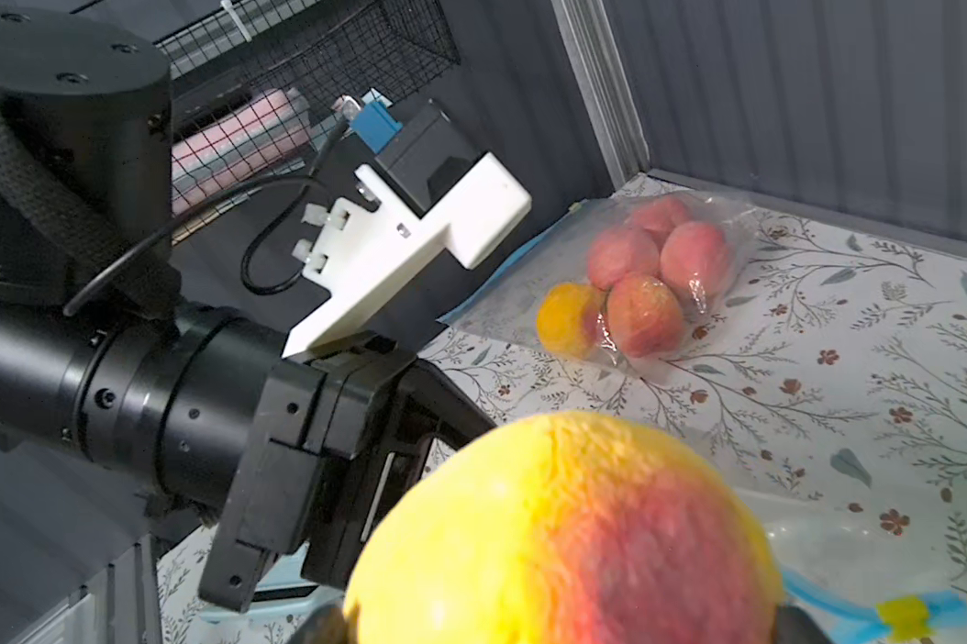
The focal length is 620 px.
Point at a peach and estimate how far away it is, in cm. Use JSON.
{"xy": [625, 251], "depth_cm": 59.4}
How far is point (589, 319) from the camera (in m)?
0.570
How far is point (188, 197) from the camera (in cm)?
47.5
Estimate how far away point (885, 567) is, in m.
0.375
